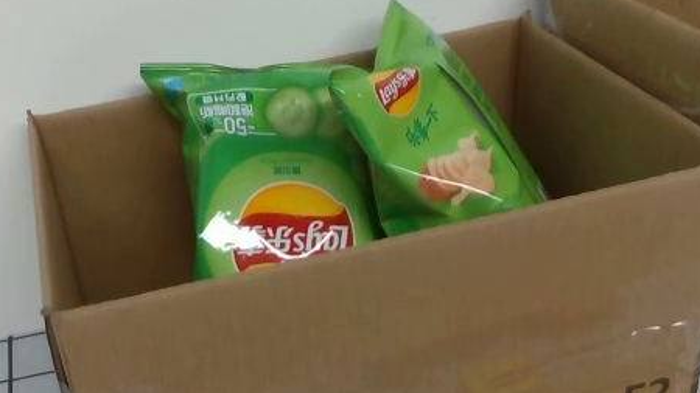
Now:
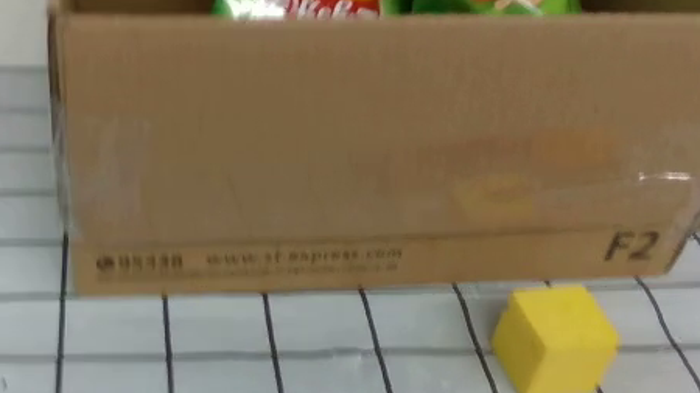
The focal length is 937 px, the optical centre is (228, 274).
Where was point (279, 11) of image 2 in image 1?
[258, 242]
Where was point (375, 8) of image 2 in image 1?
[345, 222]
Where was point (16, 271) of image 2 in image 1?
out of view
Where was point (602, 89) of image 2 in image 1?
[568, 267]
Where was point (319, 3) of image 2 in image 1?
[293, 230]
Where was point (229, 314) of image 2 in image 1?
out of view
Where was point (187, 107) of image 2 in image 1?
[185, 369]
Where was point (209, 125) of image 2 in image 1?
[209, 379]
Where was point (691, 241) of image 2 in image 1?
out of view
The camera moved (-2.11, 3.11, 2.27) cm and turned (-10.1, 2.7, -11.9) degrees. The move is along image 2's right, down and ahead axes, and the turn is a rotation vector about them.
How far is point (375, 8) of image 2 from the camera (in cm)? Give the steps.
Same point in image 1: (345, 222)
Lens distortion: small
Corrected for the turn = (345, 222) rotated by (10.1, -2.7, 11.9) degrees = (328, 76)
Shift in y = 76 - 8 = 68 px
Pixels from centre = 76 - 274 = -198 px
Depth = (focal length × move down - pixels from centre × move ahead) / shift = (937 × 3.11 - (-198) × 2.27) / 68 = (2914.07 - (-449.46)) / 68 = 3363.53 / 68 = 49.5 cm
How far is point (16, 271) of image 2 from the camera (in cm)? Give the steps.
Same point in image 1: out of view, so can't triangulate
Depth ≈ 47.4 cm
